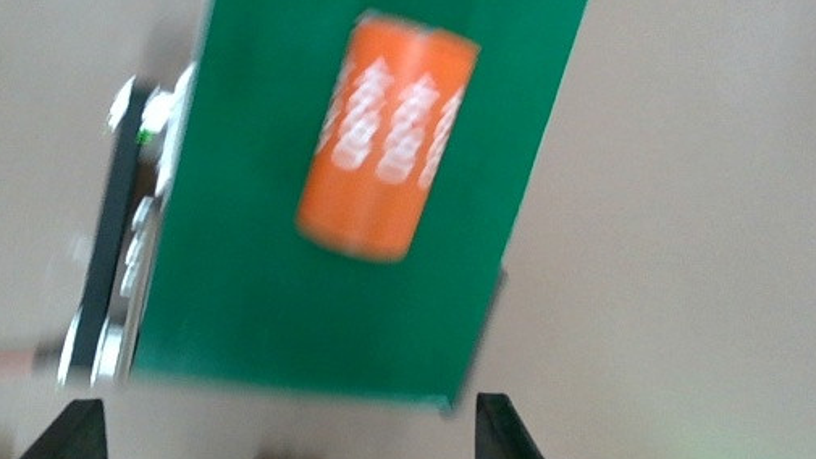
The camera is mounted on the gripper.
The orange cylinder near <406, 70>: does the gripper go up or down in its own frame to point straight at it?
up
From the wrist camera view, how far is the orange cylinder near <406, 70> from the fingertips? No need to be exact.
~12 cm
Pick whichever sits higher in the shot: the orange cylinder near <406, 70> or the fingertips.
the orange cylinder near <406, 70>
